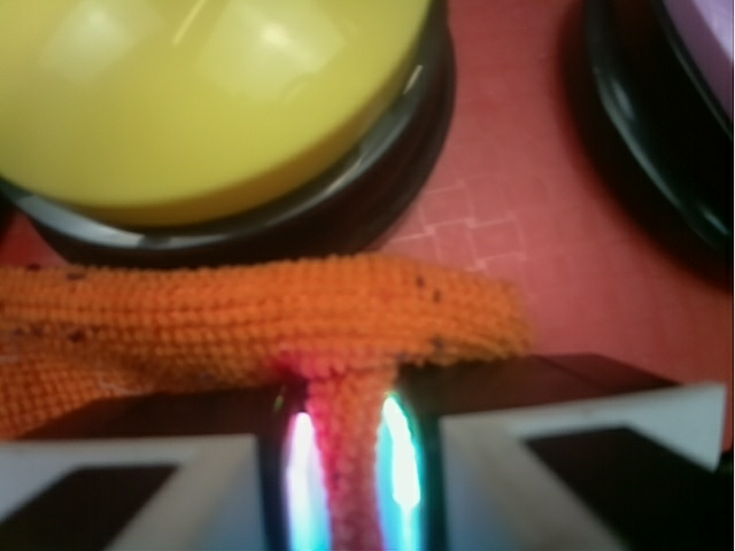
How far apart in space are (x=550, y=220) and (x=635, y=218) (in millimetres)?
18

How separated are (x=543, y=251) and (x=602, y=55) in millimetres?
38

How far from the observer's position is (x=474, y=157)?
7.3 cm

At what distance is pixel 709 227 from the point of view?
0.199 ft

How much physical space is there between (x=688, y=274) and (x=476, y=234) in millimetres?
47

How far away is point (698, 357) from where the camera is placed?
7.0 cm

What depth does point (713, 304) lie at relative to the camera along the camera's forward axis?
7.2cm

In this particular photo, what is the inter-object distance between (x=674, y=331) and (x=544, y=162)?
43mm

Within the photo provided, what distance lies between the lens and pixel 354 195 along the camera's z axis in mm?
48

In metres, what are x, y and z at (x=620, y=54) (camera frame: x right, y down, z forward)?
(0.049, -0.041, 0.063)

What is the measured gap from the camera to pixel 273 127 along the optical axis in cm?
3.9

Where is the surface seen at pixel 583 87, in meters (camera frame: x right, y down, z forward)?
(0.049, -0.040, 0.074)

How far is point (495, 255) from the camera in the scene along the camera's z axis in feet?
0.230

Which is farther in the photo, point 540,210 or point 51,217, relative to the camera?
point 540,210

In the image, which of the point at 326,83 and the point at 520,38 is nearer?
the point at 326,83

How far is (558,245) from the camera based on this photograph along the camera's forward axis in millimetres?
72

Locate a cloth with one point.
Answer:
(346, 449)
